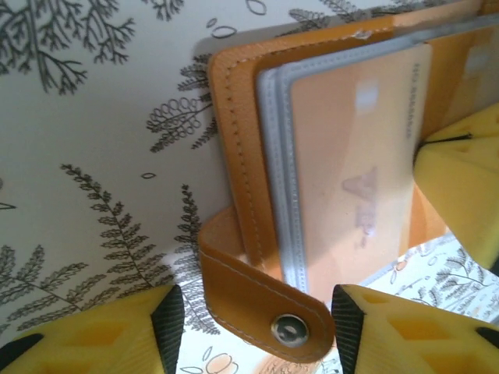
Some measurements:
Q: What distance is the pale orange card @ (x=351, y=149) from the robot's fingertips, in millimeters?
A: That's about 55 mm.
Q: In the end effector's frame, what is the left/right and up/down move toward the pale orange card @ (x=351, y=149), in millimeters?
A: Go 29 mm right and 41 mm up.
